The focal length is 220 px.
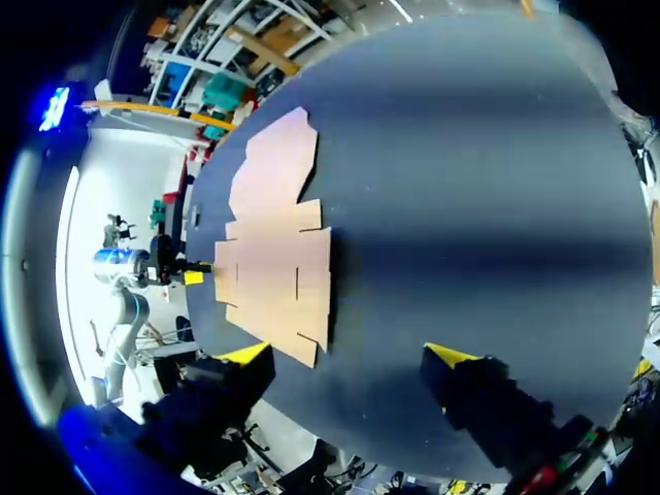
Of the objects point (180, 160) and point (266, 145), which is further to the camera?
point (180, 160)

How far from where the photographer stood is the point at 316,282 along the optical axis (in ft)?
0.871

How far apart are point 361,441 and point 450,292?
0.778 ft

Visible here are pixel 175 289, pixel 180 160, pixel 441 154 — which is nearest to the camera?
pixel 441 154

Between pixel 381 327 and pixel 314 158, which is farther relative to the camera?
pixel 314 158

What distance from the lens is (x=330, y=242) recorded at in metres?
0.254

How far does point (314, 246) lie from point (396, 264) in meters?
0.111

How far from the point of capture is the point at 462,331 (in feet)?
0.544

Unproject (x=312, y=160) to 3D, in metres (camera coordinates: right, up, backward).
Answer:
(-0.045, 0.145, -0.273)

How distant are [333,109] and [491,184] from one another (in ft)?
0.780

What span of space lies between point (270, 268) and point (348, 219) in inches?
6.23

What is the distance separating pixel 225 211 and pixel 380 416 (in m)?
0.512

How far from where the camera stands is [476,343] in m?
0.157

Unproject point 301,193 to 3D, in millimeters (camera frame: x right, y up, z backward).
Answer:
(-61, 100, -287)

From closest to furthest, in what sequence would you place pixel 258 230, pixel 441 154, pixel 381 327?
1. pixel 441 154
2. pixel 381 327
3. pixel 258 230

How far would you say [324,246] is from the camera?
258 millimetres

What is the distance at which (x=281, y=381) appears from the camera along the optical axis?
0.320 m

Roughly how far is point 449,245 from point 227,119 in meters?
3.144

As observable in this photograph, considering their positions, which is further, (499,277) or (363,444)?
(363,444)

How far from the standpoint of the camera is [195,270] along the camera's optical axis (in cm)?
42.6

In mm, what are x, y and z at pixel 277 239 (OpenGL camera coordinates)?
(-101, 37, -313)

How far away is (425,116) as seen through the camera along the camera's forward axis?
7.11 inches

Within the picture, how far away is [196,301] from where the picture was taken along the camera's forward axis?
0.619 m
